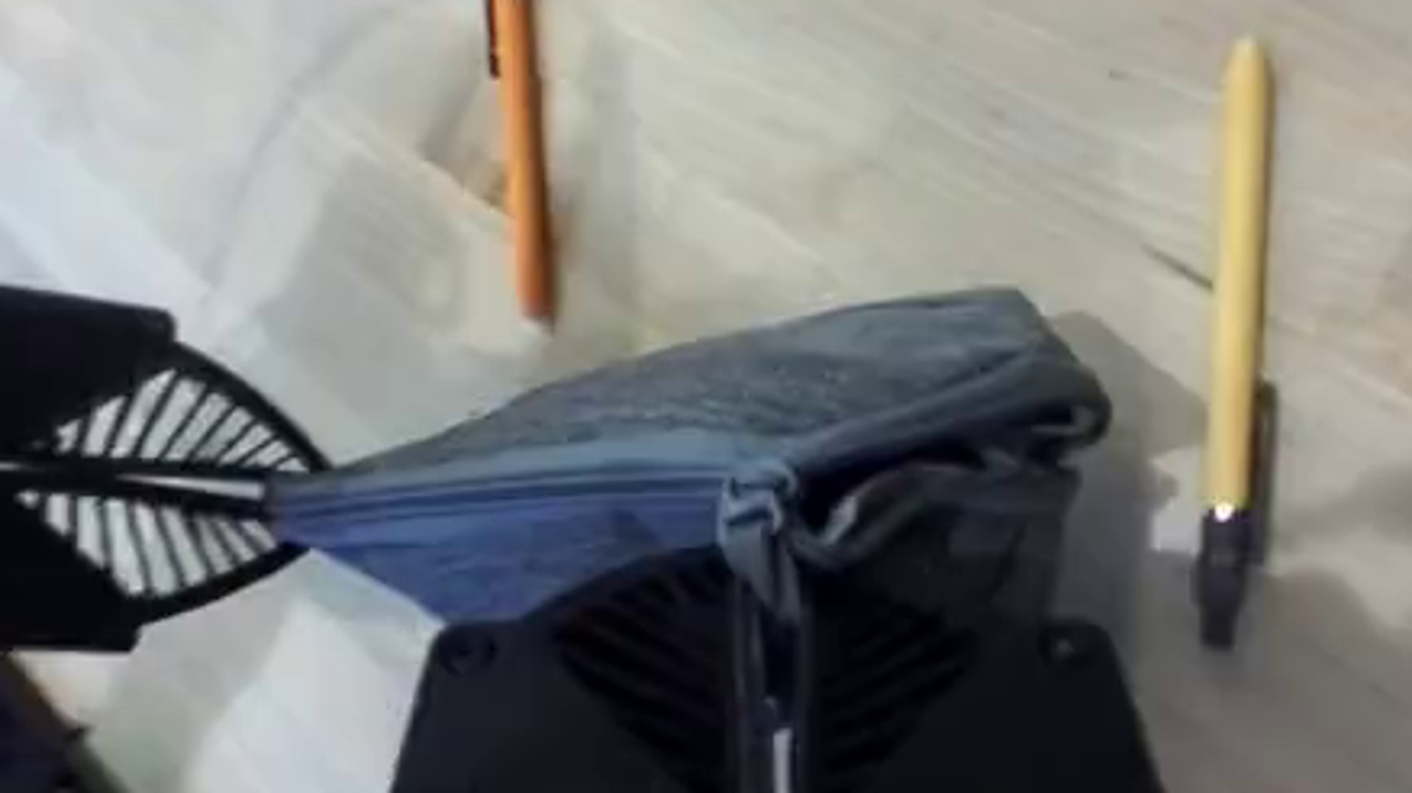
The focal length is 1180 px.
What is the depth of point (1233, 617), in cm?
28.1
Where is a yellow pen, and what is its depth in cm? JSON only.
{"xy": [1233, 327], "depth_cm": 28.1}
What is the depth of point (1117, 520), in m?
0.299
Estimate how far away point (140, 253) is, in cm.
48.1
